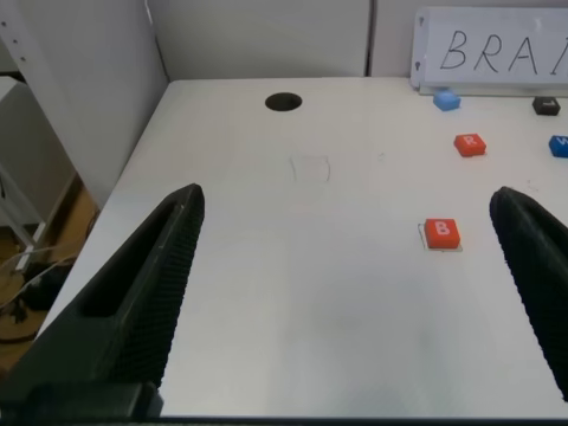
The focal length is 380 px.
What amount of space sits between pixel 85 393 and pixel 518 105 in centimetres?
66.9

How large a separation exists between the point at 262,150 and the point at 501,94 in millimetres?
395

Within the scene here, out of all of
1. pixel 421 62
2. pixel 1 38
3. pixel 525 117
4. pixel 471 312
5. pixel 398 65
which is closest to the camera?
pixel 471 312

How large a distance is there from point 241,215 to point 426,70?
392 millimetres

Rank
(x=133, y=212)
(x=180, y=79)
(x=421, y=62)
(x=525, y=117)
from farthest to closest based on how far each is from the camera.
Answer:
(x=180, y=79) → (x=421, y=62) → (x=525, y=117) → (x=133, y=212)

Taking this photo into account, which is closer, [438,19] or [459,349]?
[459,349]

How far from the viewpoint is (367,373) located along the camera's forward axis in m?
0.301

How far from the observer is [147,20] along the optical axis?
0.609 m

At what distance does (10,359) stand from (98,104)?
39.05 inches

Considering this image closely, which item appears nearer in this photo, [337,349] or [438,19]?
[337,349]

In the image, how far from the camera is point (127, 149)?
0.528 metres

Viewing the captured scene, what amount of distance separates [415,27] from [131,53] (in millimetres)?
424

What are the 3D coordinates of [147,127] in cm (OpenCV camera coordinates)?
(-20.0, -12.7, 58.0)

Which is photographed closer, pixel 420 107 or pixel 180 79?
pixel 420 107

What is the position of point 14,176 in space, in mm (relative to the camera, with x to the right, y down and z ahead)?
(-813, -110, 1218)

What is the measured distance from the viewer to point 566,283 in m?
0.080

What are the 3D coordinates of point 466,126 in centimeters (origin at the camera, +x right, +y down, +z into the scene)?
(26.6, -12.6, 53.3)

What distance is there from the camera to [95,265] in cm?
39.7

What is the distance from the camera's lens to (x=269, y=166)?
49.4 centimetres

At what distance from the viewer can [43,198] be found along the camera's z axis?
1.350 m

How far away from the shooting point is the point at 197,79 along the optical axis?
686mm

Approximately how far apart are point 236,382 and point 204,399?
2.6 cm

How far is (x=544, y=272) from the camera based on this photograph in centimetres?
8.7
